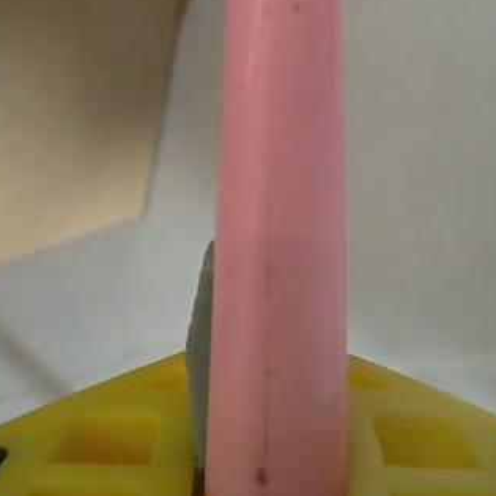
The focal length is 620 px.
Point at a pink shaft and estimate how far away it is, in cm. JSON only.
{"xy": [277, 471], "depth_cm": 5.7}
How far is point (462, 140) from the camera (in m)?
0.22
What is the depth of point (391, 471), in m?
0.06
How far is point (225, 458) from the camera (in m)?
0.06
